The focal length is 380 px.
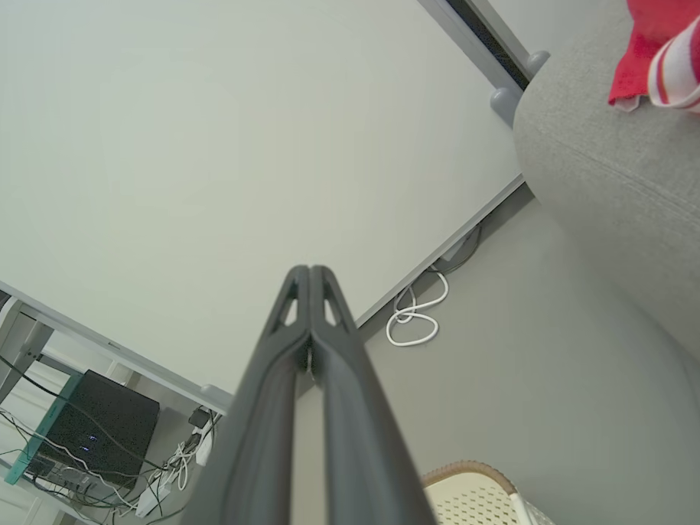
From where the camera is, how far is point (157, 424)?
206.3 cm

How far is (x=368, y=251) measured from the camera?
82.4 centimetres

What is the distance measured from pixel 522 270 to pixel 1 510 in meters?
2.852

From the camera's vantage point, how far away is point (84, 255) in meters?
0.747

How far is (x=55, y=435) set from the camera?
5.158ft

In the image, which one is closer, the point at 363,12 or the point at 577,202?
the point at 577,202

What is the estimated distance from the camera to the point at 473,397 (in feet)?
2.179

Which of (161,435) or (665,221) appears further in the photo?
(161,435)

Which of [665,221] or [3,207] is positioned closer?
[665,221]

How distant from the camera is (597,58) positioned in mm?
331

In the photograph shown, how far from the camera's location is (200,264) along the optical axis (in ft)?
2.598

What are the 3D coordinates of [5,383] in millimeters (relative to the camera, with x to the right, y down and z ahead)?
(-1072, 378, 1041)

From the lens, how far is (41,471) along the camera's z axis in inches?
60.43

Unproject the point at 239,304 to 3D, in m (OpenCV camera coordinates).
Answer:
(-0.262, 0.098, 0.859)

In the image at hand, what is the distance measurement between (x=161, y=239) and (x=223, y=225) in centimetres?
13.9

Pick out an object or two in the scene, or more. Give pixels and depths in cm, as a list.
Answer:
- seat (668, 190): 23.9 cm

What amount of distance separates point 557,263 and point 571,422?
0.903 feet

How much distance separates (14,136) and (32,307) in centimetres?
40.9
